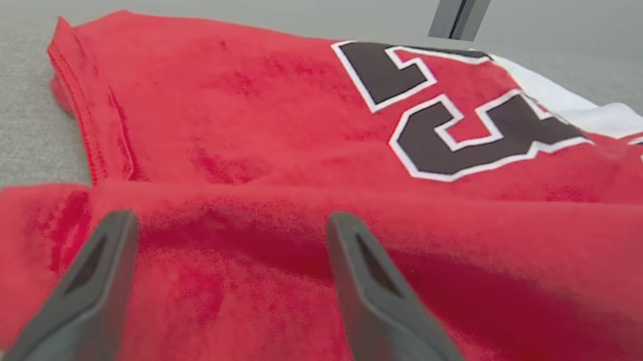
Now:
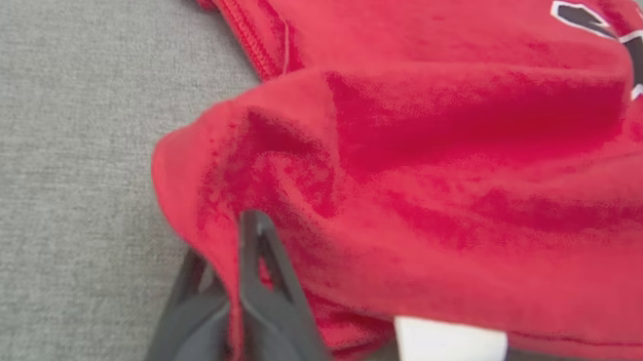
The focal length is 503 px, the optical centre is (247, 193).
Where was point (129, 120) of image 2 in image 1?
hidden
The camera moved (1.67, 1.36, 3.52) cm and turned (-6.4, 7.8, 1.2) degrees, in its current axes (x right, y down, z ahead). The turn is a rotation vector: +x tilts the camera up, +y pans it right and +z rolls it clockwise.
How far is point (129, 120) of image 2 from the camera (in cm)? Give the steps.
In image 1: hidden, so can't triangulate
Depth ≈ 15.8 cm
